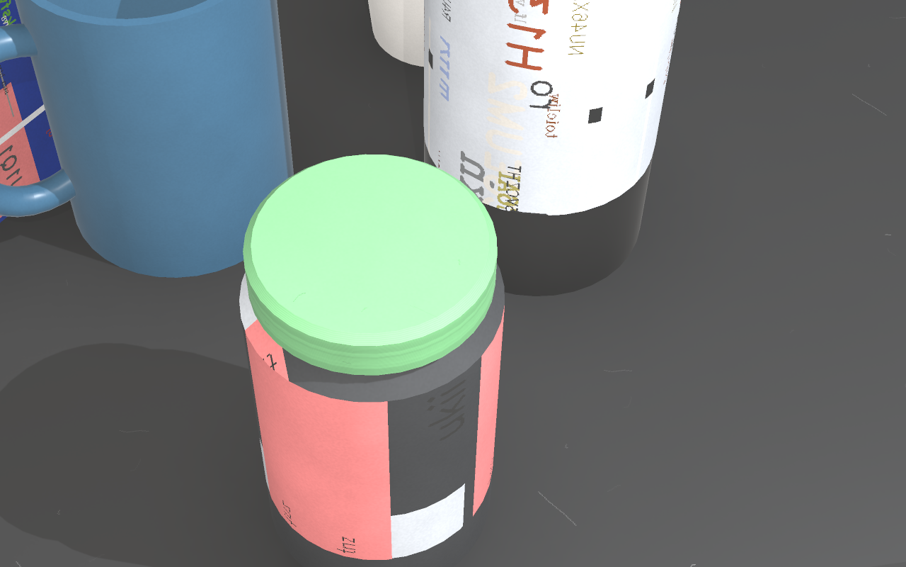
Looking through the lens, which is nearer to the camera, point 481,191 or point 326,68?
point 481,191

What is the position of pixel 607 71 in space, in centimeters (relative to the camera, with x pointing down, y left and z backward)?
(-6.0, -4.4, -40.4)

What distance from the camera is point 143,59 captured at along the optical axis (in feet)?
1.331

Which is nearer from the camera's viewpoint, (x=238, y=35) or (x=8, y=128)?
(x=238, y=35)

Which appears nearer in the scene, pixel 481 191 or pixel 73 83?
pixel 73 83

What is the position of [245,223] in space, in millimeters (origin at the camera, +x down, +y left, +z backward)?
(-20, 69, -473)

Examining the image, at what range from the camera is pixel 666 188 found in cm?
51.0

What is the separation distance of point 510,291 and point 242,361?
91 mm

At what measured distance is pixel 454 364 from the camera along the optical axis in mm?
334

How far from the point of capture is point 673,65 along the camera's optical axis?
55.2 cm

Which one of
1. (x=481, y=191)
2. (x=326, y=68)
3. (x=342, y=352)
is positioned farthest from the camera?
(x=326, y=68)

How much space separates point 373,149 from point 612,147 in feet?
0.387

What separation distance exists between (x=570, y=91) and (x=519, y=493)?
0.120 m

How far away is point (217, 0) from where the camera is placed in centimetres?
40.4

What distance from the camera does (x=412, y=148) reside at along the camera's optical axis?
52.0cm

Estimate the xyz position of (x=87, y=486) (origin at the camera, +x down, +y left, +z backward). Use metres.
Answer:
(0.061, 0.109, -0.427)

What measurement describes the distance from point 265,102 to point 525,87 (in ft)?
0.292

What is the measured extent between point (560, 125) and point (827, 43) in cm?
19.2

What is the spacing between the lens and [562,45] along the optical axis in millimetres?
393

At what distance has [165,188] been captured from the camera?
447 mm

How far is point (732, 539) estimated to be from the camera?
42.0 centimetres

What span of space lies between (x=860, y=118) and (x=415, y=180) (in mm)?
251

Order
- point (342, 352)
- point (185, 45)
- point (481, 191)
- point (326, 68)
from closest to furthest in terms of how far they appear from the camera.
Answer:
1. point (342, 352)
2. point (185, 45)
3. point (481, 191)
4. point (326, 68)
